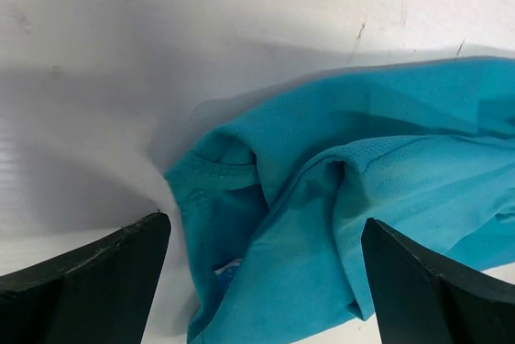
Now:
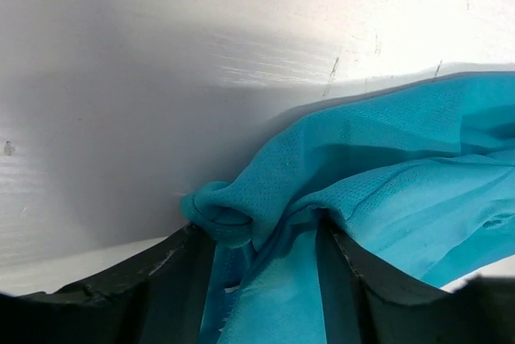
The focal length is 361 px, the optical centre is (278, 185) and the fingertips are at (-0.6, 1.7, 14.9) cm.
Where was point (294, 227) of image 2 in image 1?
[309, 183]
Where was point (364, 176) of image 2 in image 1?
[381, 139]
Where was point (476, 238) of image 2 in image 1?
[488, 233]
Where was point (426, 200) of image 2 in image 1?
[441, 175]
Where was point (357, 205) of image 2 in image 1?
[375, 162]
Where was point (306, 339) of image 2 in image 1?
[315, 312]
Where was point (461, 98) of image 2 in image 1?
[481, 79]
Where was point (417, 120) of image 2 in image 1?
[437, 94]
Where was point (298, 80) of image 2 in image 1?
[324, 41]
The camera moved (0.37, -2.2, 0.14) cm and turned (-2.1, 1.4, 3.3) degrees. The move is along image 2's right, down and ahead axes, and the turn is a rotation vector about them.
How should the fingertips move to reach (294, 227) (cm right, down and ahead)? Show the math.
In image 1: (309, 183)
Lens distortion: small
With the camera's turn undone = (309, 183) rotated by (2.1, -1.4, -3.3) degrees = (300, 168)
Parallax in y = 168 - 227 = -59 px
Pixels from centre = 168 - 185 = -17 px
Depth = (focal length * move down - pixels from centre * move ahead) / parallax = (361 * (-2.2) - (-17) * 0.14) / (-59) = (-794.2 - (-2.38)) / (-59) = -791.82 / (-59) = 13.4 cm
Right of the camera = (x - centre x) * depth / focal length = (294 - 278) * 13.4 / 361 = 0.6 cm
Down from the camera = (y - centre y) * depth / focal length = (227 - 185) * 13.4 / 361 = 1.6 cm
Offset = (right, down, depth) - fingertips = (0.6, 1.6, 13.4) - (-0.6, 1.7, 14.9) = (1.2, -0.1, -1.5) cm
Between the fingers? maybe
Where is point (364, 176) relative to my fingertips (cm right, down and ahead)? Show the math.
In image 1: (381, 139)
Lens distortion: small
With the camera's turn undone = (381, 139) rotated by (2.1, -1.4, -3.3) degrees = (369, 120)
Parallax in y = 120 - 176 = -56 px
Pixels from centre = 120 - 185 = -65 px
Depth = (focal length * move down - pixels from centre * move ahead) / parallax = (361 * (-2.2) - (-65) * 0.14) / (-56) = (-794.2 - (-9.1)) / (-56) = -785.1 / (-56) = 14.0 cm
Right of the camera = (x - centre x) * depth / focal length = (364 - 278) * 14.0 / 361 = 3.3 cm
Down from the camera = (y - centre y) * depth / focal length = (176 - 185) * 14.0 / 361 = -0.3 cm
Offset = (right, down, depth) - fingertips = (3.3, -0.3, 14.0) - (-0.6, 1.7, 14.9) = (3.9, -2.0, -0.9) cm
Between the fingers? no
